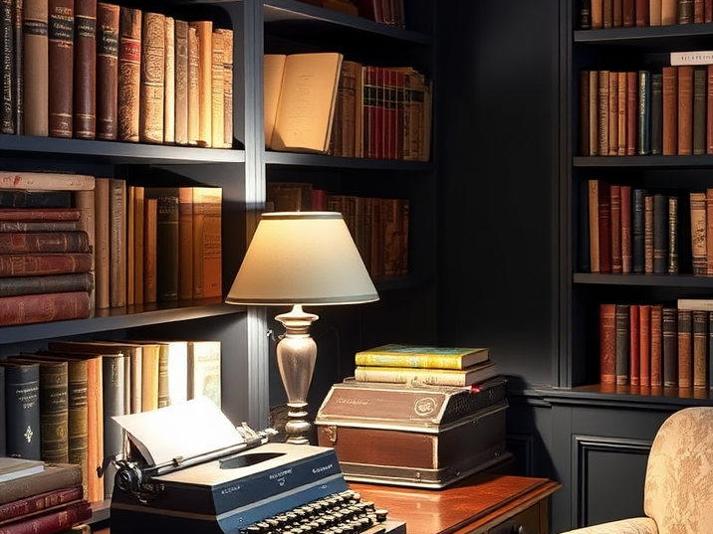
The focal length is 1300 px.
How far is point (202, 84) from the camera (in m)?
2.801
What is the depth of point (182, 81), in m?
2.730
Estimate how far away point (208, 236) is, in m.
2.883
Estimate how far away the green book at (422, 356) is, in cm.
320.5
